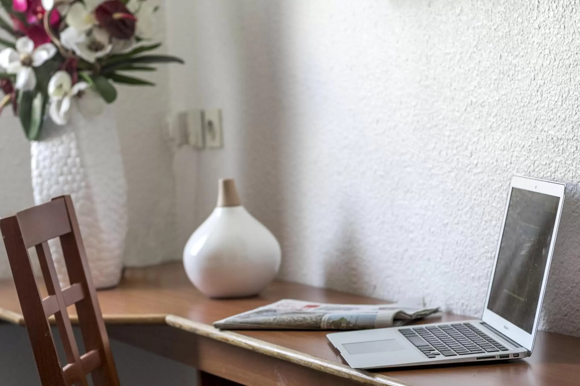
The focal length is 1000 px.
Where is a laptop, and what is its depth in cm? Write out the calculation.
Pixel: (499, 304)
Edges: (352, 367), (563, 200)
Size in the image = √((563 - 352)² + (367 - 200)²) = 269 px
True size ≈ 36.2 cm
Depth = focal length · true size / size in the image = 1000 · 36.2 / 269 = 134.6 cm
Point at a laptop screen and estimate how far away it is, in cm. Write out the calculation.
Pixel: (523, 257)
Edges: (510, 322), (535, 192)
Size in the image = √((535 - 510)² + (322 - 192)²) = 132 px
True size ≈ 17.9 cm
Depth = focal length · true size / size in the image = 1000 · 17.9 / 132 = 135.6 cm
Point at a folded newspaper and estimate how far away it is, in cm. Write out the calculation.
Pixel: (323, 316)
Edges: (213, 323), (438, 309)
Size in the image = √((438 - 213)² + (323 - 309)²) = 225 px
True size ≈ 33.4 cm
Depth = focal length · true size / size in the image = 1000 · 33.4 / 225 = 148.4 cm
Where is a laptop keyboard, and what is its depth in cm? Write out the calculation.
Pixel: (452, 340)
Edges: (398, 331), (507, 348)
Size in the image = √((507 - 398)² + (348 - 331)²) = 110 px
True size ≈ 14.9 cm
Depth = focal length · true size / size in the image = 1000 · 14.9 / 110 = 135.5 cm
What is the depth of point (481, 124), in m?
1.488
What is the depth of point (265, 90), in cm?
189.7
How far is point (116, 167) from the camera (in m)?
1.859
